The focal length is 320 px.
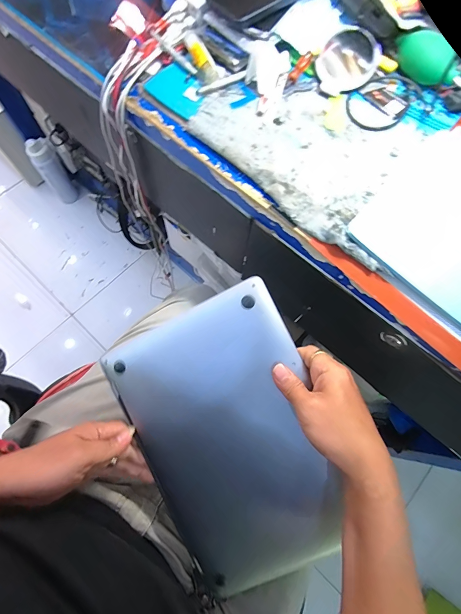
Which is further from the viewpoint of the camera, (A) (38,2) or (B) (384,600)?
(A) (38,2)

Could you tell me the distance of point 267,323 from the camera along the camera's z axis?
1.160 feet

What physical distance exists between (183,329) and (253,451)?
0.165 metres

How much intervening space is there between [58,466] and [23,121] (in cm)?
119.5

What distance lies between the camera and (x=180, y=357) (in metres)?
0.375

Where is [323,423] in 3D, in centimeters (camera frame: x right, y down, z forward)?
(8.2, 10.2, 28.5)

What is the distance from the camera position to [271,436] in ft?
1.215

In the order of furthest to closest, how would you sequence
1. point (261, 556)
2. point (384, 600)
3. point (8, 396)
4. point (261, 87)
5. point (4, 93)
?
point (4, 93) > point (8, 396) > point (261, 87) > point (261, 556) > point (384, 600)

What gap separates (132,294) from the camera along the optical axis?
46.74 inches

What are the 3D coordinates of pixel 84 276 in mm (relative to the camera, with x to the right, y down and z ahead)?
(-546, -116, 1211)

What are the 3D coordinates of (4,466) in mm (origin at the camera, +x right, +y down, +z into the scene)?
(-220, 155, 317)

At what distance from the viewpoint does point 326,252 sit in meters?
0.368

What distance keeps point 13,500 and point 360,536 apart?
32.9cm

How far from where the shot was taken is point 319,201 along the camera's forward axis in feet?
1.232

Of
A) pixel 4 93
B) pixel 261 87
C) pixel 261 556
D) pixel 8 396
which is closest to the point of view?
pixel 261 556

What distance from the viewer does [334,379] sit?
305 millimetres

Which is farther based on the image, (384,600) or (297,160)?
(297,160)

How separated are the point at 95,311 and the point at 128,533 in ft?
2.982

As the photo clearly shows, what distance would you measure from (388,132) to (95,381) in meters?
0.524

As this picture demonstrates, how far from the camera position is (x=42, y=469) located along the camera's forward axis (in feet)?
1.028

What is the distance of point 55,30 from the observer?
0.481 m

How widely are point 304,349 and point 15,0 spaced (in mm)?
679
